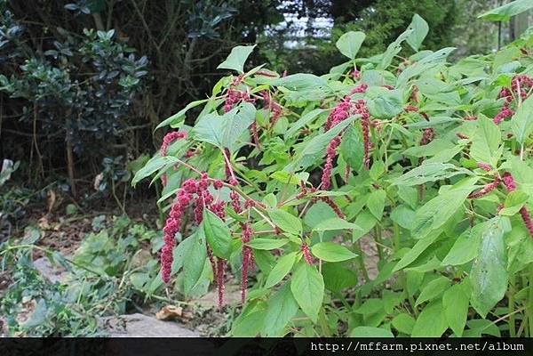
- true length of the green leaf near x=489, y=270: 16 centimeters.
- the green leaf near x=489, y=270 camera distance: 145 centimeters.
- the plant stem near x=512, y=307 width: 1 centimeter.
